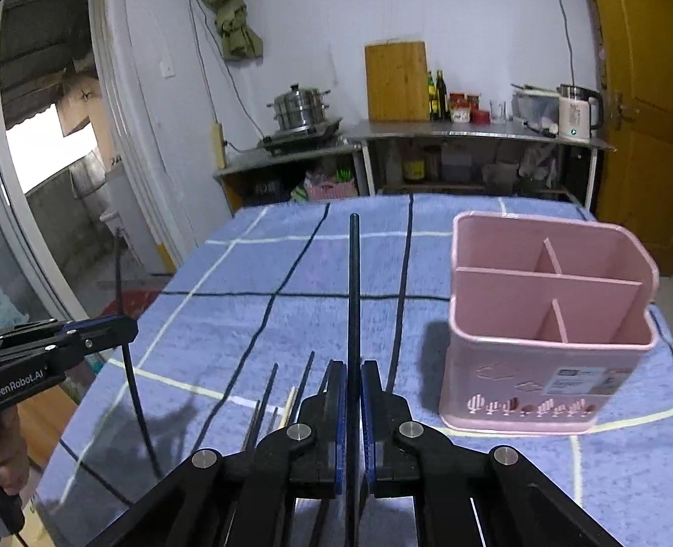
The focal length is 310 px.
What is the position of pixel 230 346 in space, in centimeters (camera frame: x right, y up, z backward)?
(-12.6, -8.4, -33.9)

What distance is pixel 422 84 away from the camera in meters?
1.242

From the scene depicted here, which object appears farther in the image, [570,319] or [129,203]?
[129,203]

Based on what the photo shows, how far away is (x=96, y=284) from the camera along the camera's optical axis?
2263 millimetres

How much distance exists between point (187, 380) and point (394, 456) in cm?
31.1

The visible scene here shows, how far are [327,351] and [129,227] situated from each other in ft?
6.545

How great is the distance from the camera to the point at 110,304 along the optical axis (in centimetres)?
190.3

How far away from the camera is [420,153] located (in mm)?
1412

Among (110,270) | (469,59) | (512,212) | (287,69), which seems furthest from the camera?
(110,270)

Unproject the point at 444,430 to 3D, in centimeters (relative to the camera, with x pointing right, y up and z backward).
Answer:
(8.5, -12.4, -20.9)

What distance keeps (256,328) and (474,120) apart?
1384 millimetres

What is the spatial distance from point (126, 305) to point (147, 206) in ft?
3.390

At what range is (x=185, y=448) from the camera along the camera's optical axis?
0.233m

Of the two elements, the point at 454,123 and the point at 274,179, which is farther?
the point at 274,179

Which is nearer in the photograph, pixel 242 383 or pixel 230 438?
pixel 230 438

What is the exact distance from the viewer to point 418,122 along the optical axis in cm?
129.2

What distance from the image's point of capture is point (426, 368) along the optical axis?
0.864ft

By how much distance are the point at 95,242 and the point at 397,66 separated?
11.746 ft

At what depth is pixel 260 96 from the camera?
1522mm

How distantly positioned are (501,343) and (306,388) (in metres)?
0.189

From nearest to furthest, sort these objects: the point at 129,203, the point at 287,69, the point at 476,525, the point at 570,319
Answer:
1. the point at 476,525
2. the point at 570,319
3. the point at 287,69
4. the point at 129,203

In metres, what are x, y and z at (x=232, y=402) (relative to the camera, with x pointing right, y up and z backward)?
(-0.106, -0.127, -0.274)

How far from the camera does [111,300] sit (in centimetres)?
194.7
